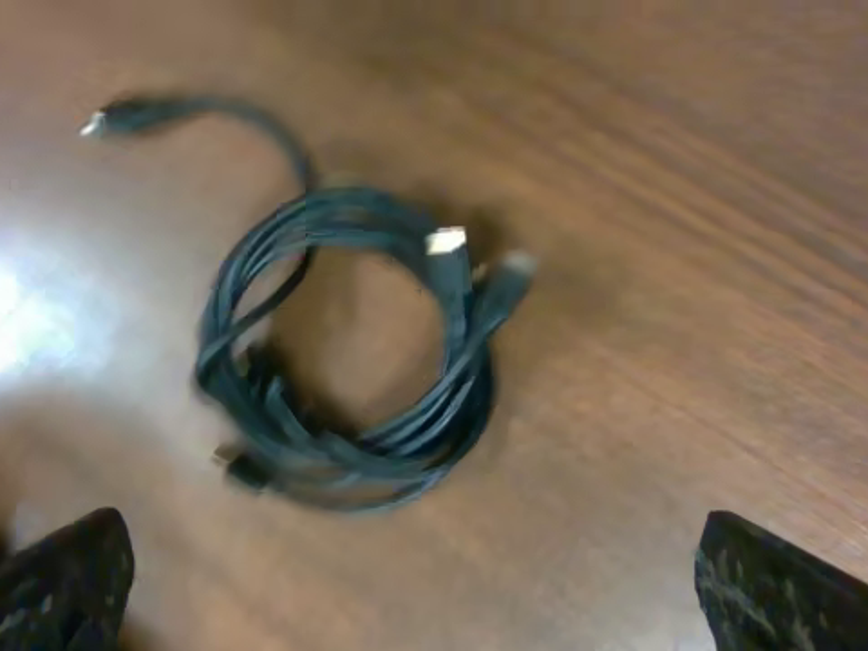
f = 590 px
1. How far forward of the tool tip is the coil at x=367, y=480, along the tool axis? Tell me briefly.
14.5 cm or so.
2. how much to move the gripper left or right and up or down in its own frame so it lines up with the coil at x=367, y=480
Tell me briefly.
It's 2.3 cm left and 10.8 cm down.
